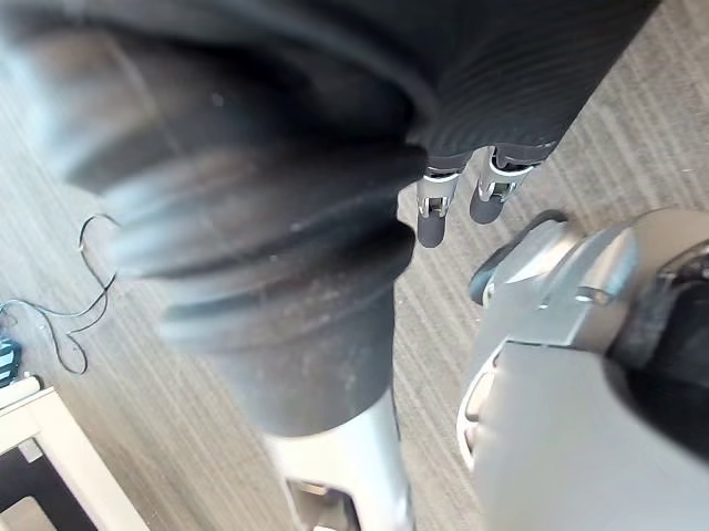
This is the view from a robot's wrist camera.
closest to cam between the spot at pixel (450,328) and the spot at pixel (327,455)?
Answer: The spot at pixel (327,455)
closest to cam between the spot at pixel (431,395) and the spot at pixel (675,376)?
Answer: The spot at pixel (675,376)
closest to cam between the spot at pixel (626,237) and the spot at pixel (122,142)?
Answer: The spot at pixel (122,142)
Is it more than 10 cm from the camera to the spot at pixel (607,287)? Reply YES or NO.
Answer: YES
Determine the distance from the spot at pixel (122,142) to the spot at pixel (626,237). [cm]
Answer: Approx. 21.3 cm
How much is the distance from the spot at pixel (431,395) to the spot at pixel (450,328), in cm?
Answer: Approx. 14.8 cm
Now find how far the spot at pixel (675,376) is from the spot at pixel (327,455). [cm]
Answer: Approx. 14.1 cm
